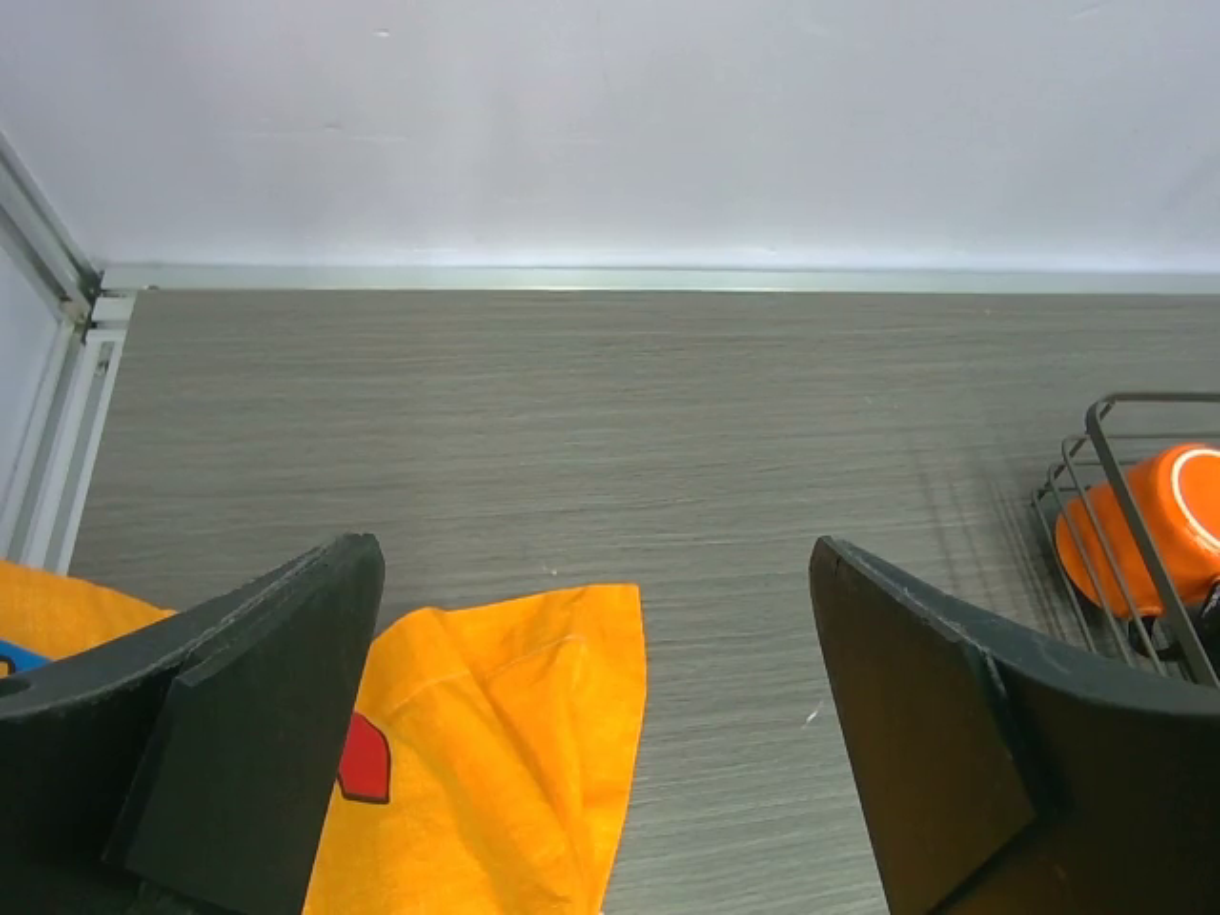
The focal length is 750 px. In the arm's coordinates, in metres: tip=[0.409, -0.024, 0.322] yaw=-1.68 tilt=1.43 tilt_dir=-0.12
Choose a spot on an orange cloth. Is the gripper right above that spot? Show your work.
Orange cloth: at (506, 706)
Going straight down, the gripper lands at: (539, 776)
Gap right in the picture ~ -0.019 m
Gap up in the picture ~ 0.036 m
Picture right, in the arm's axes = (cos(yaw), sin(yaw)) = (cos(-1.68), sin(-1.68)) = (-0.109, -0.994)
Picture up, in the arm's axes = (-sin(yaw), cos(yaw)) = (0.994, -0.109)
Move = gap right * picture right + gap up * picture up = -0.019 * (-0.109, -0.994) + 0.036 * (0.994, -0.109) = (0.038, 0.015) m
Target = tip + move = (0.409, -0.024) + (0.038, 0.015) = (0.447, -0.009) m
Length of the move = sqrt(0.038**2 + 0.015**2) = 0.041 m
Lined up (within 0.02 m)? 0.041 >= 0.02, so no
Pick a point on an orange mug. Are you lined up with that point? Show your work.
Orange mug: at (1175, 485)
Going straight down, the gripper lands at: (539, 776)
Gap right in the picture ~ 0.349 m
Gap up in the picture ~ 0.145 m
Picture right, in the arm's axes = (cos(yaw), sin(yaw)) = (cos(-1.68), sin(-1.68)) = (-0.109, -0.994)
Picture up, in the arm's axes = (-sin(yaw), cos(yaw)) = (0.994, -0.109)
Move = gap right * picture right + gap up * picture up = 0.349 * (-0.109, -0.994) + 0.145 * (0.994, -0.109) = (0.106, -0.363) m
Target = tip + move = (0.409, -0.024) + (0.106, -0.363) = (0.515, -0.387) m
Length of the move = sqrt(0.106**2 + (-0.363)**2) = 0.378 m
Lined up (within 0.02 m)? 0.378 >= 0.02, so no
